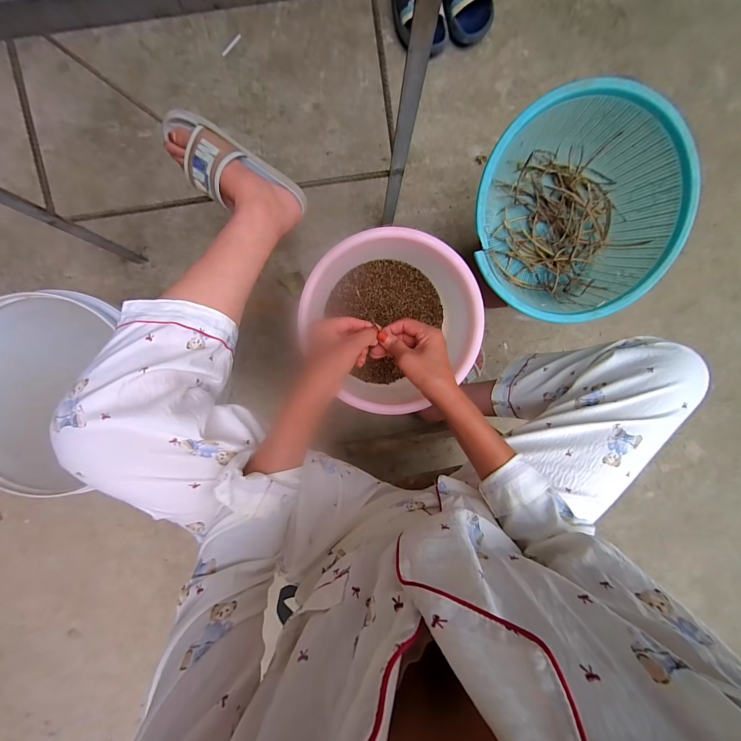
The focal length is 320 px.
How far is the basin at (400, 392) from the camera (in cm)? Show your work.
Edge pixels: (390, 226), (390, 415)
True size: about 31.8 cm
Size in the image = 415 - 226 = 189 px
Depth = focal length * true size / size in the image = 320 * 31.8 / 189 = 53.8 cm
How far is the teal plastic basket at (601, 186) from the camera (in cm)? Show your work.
Edge pixels: (586, 78), (586, 322)
True size: about 41.2 cm
Size in the image = 322 - 78 = 244 px
Depth = focal length * true size / size in the image = 320 * 41.2 / 244 = 54.0 cm
